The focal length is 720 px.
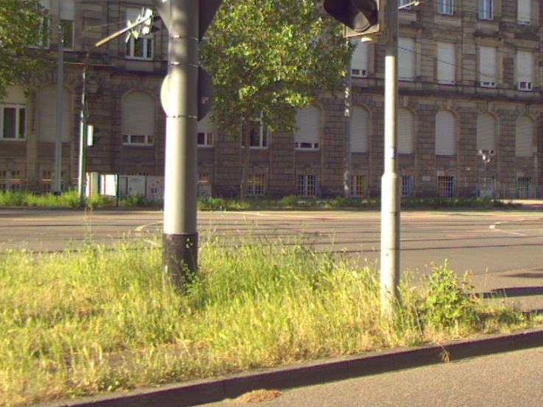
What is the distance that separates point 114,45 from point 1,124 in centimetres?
728

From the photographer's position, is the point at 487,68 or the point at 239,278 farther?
the point at 487,68

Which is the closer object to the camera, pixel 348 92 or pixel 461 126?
pixel 348 92

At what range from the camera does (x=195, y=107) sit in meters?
7.21

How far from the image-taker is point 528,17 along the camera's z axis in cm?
5163

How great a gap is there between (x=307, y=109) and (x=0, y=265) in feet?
122

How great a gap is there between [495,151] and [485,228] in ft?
118

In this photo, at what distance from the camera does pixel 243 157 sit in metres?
34.1

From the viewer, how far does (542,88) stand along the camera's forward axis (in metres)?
52.0

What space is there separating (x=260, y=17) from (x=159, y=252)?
98.9ft

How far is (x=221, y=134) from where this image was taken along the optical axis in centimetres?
4129

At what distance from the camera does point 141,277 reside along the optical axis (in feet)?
23.7

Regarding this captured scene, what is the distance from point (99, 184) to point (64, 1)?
1136 centimetres

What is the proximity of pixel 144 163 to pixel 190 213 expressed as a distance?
108 ft

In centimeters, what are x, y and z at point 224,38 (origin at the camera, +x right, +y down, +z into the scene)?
(-219, -744, 3335)

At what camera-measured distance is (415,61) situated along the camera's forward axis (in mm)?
46947

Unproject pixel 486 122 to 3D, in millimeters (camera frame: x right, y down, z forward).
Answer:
(14855, -5452, 50197)

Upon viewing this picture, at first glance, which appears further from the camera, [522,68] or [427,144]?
[522,68]

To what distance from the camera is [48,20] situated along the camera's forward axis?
35.8 m

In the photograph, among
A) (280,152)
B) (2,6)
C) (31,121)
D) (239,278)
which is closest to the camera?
(239,278)

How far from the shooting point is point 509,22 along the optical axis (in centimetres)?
5047

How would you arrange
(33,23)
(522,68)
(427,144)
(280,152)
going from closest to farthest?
(33,23), (280,152), (427,144), (522,68)

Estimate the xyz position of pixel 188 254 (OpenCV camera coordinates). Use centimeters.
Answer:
(-80, 46, 697)
